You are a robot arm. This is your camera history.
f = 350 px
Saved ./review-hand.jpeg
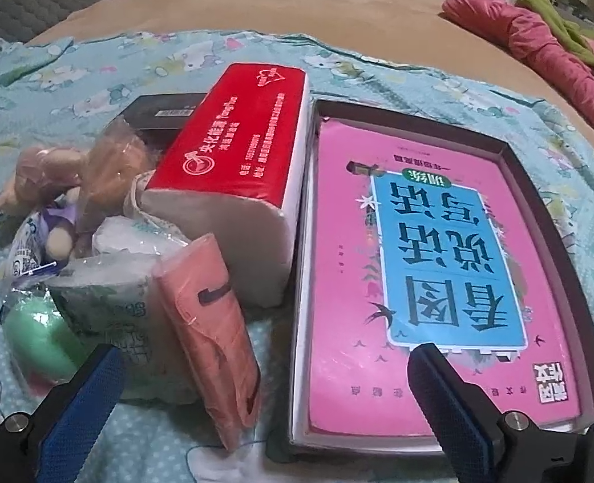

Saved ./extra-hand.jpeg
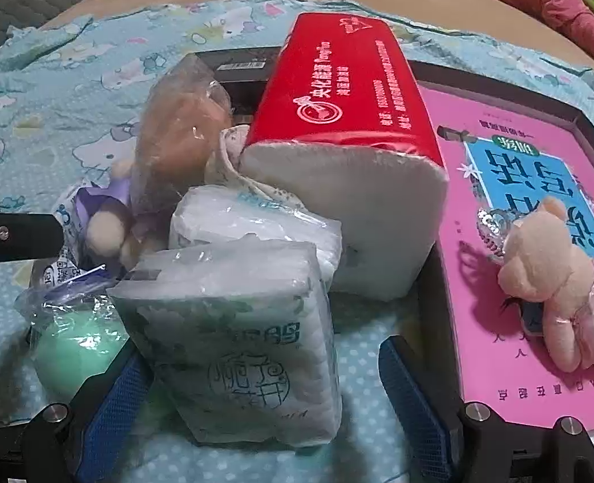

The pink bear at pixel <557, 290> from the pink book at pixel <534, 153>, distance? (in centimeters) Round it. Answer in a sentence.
As the crow flies, the pink bear at pixel <557, 290> to the pink book at pixel <534, 153> is 17 cm.
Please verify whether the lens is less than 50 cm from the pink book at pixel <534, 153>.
yes
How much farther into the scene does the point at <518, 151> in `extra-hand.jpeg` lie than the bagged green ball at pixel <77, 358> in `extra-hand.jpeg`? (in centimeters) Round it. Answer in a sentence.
The additional distance from the camera to the point at <518, 151> in `extra-hand.jpeg`, beyond the bagged green ball at pixel <77, 358> in `extra-hand.jpeg`, is 14 cm.
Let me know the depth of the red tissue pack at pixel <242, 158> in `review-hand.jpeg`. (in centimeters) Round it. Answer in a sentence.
The scene depth at the red tissue pack at pixel <242, 158> in `review-hand.jpeg` is 18 cm.
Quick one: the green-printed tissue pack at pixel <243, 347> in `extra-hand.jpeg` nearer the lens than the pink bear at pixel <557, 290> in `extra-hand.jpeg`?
yes
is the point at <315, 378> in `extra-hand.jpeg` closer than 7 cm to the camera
no
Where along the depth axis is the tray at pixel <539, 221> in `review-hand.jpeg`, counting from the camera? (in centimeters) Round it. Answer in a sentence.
The tray at pixel <539, 221> in `review-hand.jpeg` sits 28 cm from the camera.
